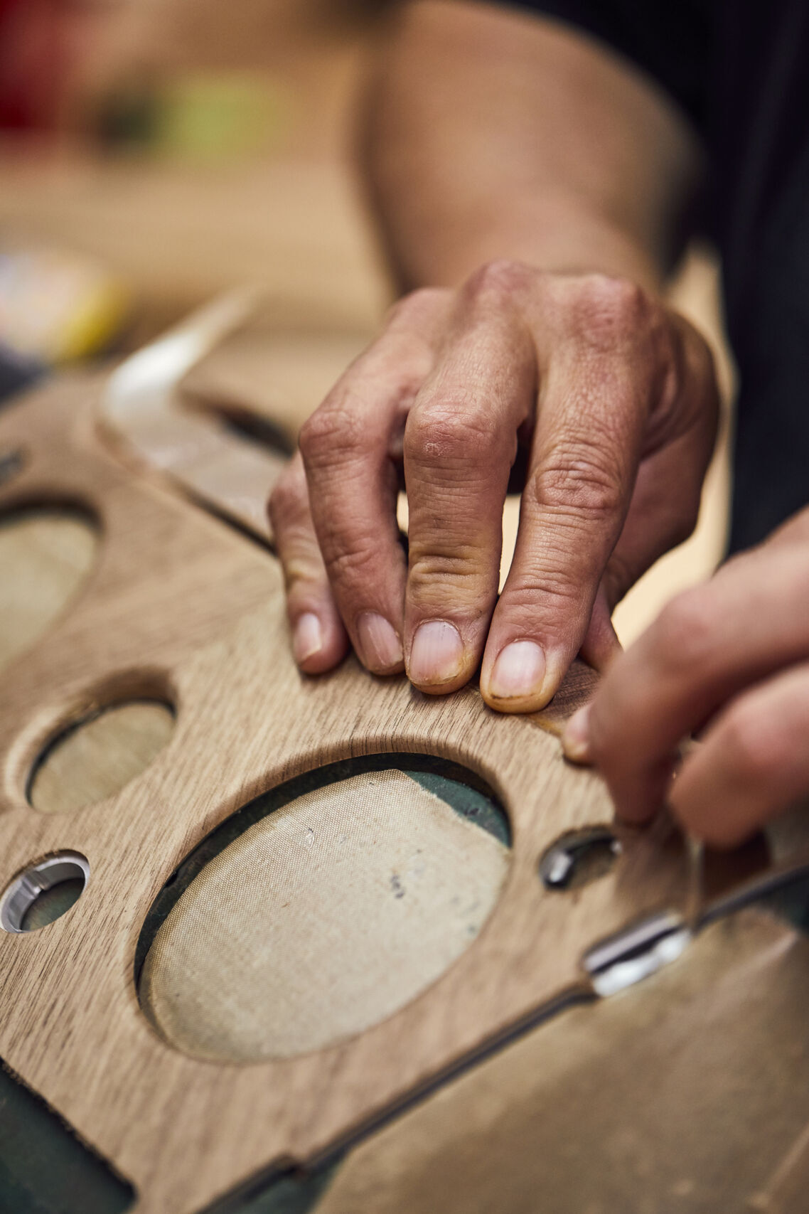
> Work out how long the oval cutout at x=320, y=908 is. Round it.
3 in
